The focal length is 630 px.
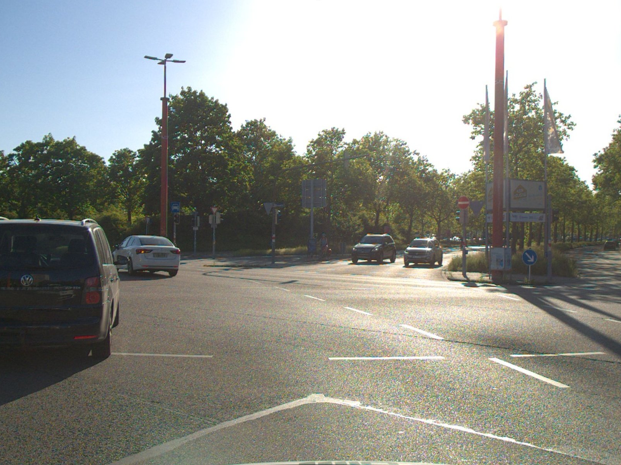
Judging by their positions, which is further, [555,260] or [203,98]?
[203,98]

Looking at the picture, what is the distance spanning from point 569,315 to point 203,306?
7010mm

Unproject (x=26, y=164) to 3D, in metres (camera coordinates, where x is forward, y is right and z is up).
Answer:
(63.50, -28.65, 6.52)

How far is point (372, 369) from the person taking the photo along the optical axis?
22.4 feet

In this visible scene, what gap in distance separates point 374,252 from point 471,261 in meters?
8.02

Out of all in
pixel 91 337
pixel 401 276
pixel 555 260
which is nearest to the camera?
pixel 91 337

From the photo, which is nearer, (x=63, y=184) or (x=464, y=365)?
(x=464, y=365)

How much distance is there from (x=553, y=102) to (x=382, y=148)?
3597cm

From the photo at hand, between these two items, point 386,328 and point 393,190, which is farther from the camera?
point 393,190

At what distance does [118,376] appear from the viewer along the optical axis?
6.45 meters

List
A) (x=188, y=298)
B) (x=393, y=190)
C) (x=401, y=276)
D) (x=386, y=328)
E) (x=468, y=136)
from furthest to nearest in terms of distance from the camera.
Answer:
(x=393, y=190), (x=468, y=136), (x=401, y=276), (x=188, y=298), (x=386, y=328)

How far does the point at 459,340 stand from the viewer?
855 centimetres

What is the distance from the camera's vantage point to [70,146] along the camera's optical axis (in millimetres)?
67278

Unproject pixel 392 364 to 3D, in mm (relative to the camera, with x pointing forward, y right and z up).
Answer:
(7089, 924, -1430)

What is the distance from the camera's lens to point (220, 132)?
186ft

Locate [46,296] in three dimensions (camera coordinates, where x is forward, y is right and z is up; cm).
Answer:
(635, -266, -62)

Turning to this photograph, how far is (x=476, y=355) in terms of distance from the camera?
296 inches

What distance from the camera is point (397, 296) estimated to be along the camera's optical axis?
15.5 metres

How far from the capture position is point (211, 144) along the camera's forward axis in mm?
55800

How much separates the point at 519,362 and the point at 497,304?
6772mm

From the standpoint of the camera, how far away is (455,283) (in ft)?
69.9

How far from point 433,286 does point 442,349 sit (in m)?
11.3

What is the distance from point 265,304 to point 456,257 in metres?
22.4
